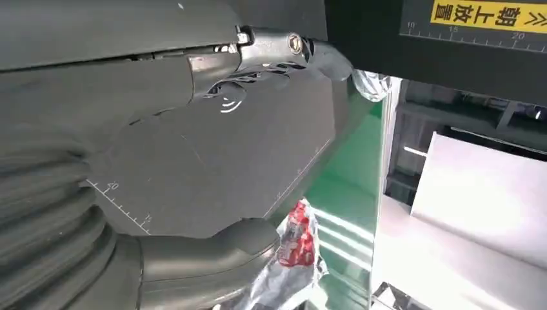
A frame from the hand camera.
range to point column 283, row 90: 33 centimetres.
